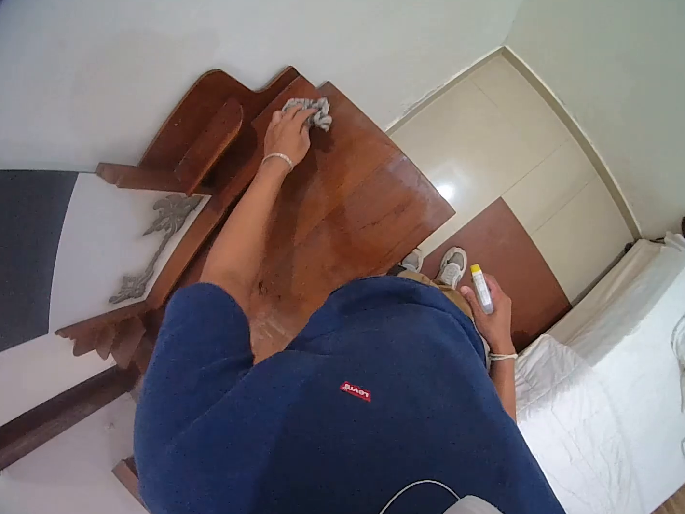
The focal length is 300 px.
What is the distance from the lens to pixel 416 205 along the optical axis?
2.170 ft

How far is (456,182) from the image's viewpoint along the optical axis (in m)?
1.300

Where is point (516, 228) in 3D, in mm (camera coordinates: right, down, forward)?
(806, -145, 1219)

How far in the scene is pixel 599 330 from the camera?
74.9 centimetres

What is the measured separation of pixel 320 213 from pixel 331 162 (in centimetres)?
12.5

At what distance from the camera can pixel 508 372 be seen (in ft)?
1.423

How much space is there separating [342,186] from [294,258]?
21.2 centimetres

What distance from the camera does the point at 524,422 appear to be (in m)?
0.775

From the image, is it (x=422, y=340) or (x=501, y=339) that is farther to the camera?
(x=501, y=339)

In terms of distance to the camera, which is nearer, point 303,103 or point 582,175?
point 303,103

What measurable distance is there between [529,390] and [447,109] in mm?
1242

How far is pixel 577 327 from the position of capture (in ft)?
2.804

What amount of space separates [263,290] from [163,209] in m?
0.341

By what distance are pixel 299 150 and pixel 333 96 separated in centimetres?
26.3

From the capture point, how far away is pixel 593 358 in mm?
699

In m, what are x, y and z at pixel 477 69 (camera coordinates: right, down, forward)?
(0.618, -0.919, 1.119)

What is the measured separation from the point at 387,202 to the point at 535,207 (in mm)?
943

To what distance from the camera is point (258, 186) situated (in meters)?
0.479

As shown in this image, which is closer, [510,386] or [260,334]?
[510,386]

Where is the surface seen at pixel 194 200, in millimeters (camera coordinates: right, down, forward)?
(-378, -145, 680)

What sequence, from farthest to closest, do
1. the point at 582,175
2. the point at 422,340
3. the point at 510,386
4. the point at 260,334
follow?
the point at 582,175 → the point at 260,334 → the point at 510,386 → the point at 422,340

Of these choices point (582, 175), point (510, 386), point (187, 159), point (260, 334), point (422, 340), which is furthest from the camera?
point (582, 175)

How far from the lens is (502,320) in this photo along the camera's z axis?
18.56 inches
